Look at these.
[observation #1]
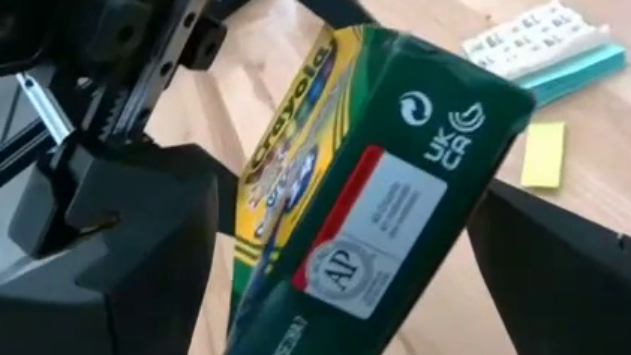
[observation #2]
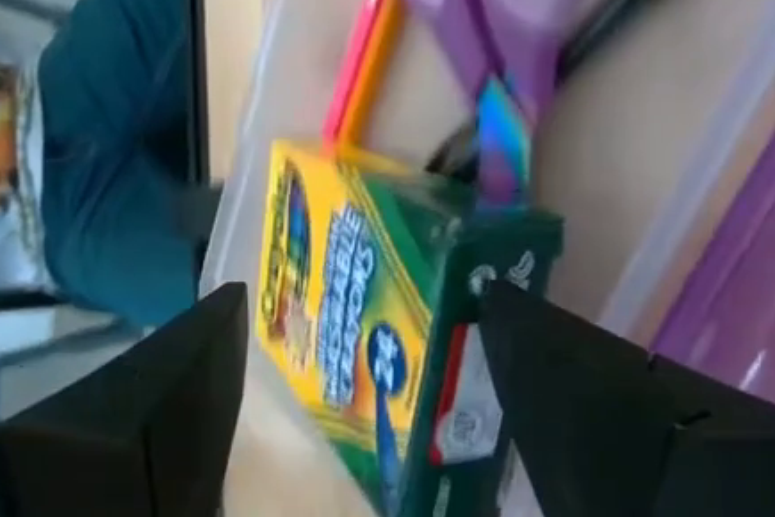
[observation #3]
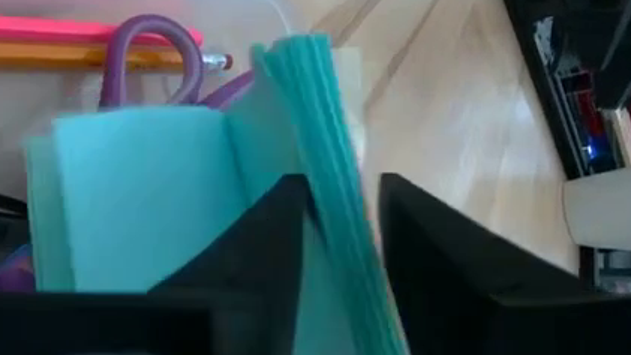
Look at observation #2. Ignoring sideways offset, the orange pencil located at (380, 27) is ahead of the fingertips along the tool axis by 4in.
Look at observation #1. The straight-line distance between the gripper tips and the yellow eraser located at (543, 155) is 9in.
